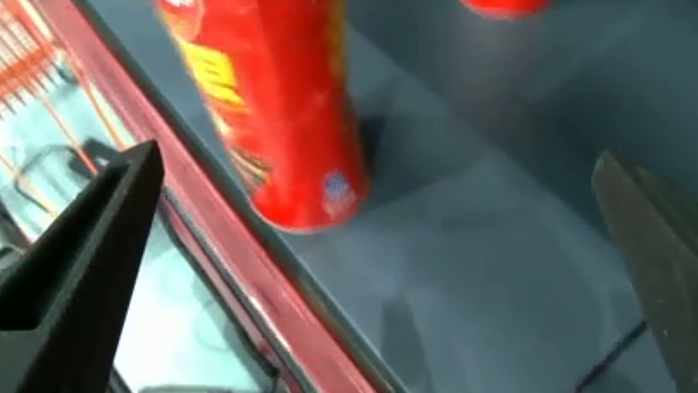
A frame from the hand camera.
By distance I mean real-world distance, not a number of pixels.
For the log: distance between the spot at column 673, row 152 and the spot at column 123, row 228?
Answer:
The real-world distance between the spot at column 673, row 152 and the spot at column 123, row 228 is approximately 29.4 cm.
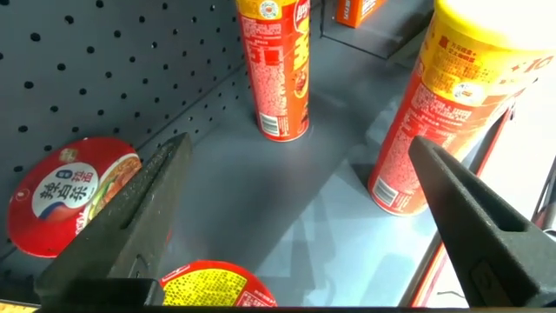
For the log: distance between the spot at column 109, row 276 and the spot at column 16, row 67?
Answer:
The real-world distance between the spot at column 109, row 276 and the spot at column 16, row 67 is approximately 21.5 cm.
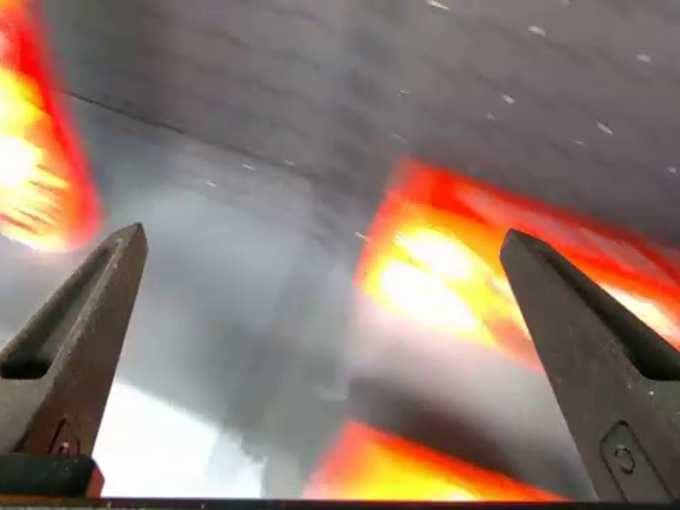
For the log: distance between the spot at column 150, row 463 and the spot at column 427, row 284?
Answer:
The real-world distance between the spot at column 150, row 463 and the spot at column 427, row 284 is approximately 20.9 cm.
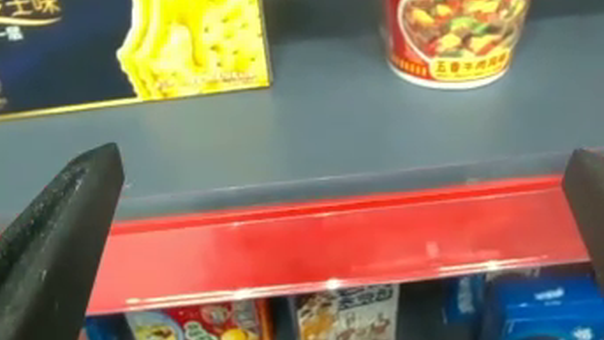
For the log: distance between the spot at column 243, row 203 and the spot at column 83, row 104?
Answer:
The real-world distance between the spot at column 243, row 203 and the spot at column 83, row 104 is approximately 10.7 cm.
